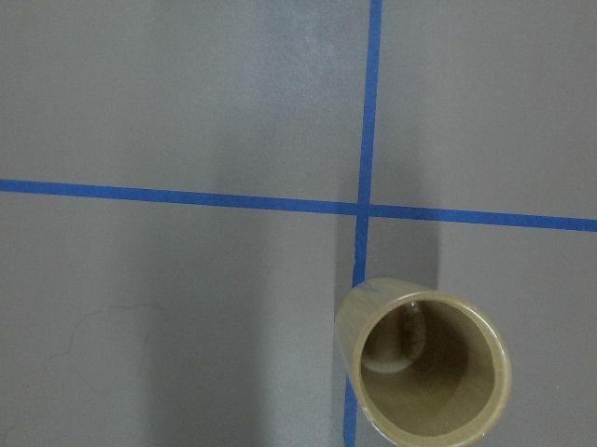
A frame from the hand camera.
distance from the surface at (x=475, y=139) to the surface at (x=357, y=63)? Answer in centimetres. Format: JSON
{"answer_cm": 11.6}

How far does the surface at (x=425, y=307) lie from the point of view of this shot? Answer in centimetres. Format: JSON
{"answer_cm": 33.9}

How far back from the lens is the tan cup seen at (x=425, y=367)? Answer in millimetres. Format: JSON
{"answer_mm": 322}

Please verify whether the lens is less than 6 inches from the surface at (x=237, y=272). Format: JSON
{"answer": false}

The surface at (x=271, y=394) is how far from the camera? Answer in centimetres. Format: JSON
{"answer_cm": 34.9}

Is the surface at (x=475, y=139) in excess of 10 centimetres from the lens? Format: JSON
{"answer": true}

